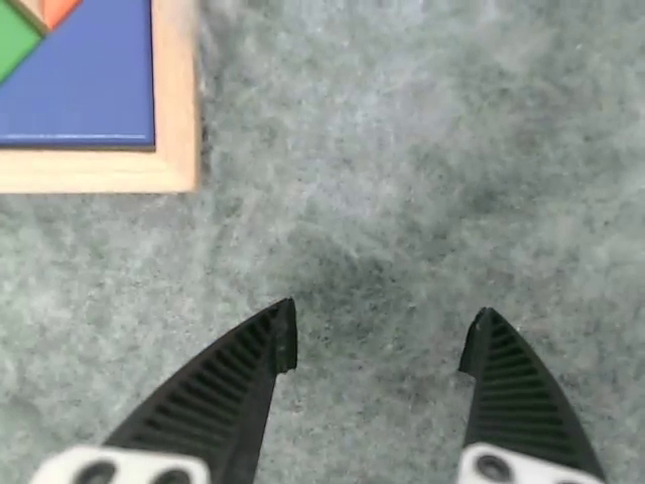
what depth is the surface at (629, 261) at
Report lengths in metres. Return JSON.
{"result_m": 0.134}
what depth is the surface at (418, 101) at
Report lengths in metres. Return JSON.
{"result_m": 0.126}
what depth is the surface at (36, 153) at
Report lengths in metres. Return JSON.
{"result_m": 0.113}
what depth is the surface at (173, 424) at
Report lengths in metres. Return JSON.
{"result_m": 0.083}
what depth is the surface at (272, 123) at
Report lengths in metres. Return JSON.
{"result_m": 0.125}
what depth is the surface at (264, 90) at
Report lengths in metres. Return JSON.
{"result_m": 0.124}
